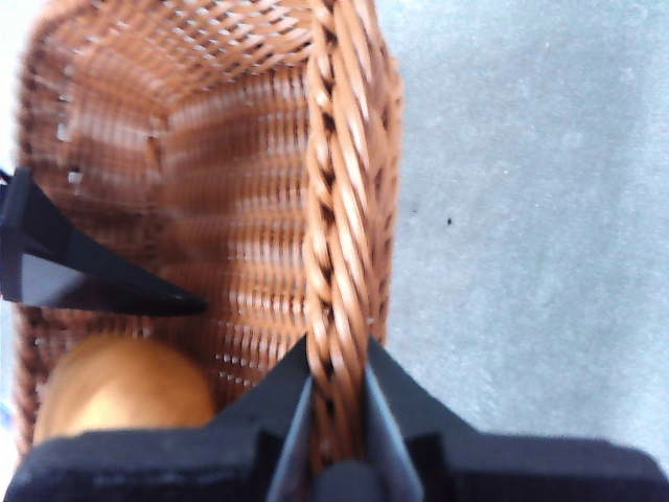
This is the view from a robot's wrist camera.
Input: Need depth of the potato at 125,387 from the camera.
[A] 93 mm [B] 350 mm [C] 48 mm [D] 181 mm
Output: D
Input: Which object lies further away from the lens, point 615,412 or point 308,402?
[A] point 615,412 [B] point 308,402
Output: A
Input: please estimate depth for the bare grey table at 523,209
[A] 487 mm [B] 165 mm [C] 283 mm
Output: C
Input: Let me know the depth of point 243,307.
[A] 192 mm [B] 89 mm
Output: A
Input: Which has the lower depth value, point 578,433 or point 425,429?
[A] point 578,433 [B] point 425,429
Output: B
